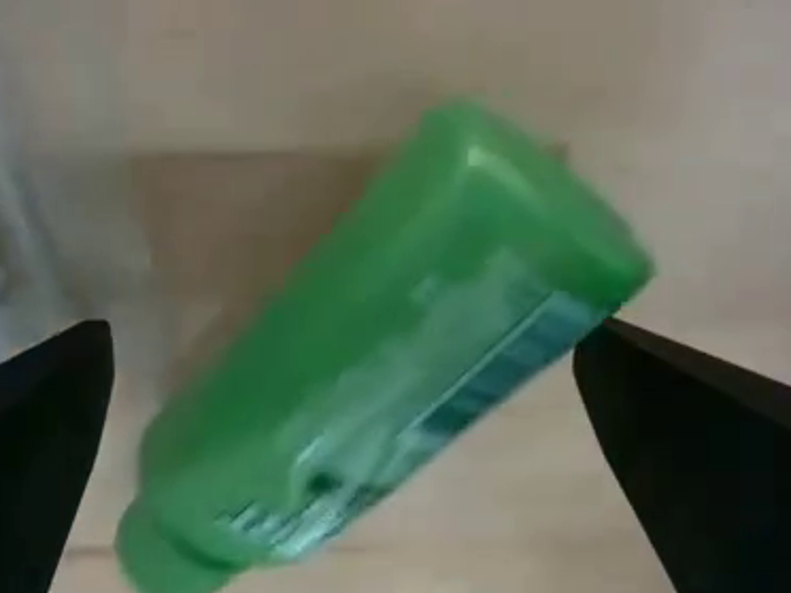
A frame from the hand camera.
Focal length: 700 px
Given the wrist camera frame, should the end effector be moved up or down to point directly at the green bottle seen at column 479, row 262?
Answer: up
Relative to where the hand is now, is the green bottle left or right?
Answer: right
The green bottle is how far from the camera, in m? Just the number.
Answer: 0.079
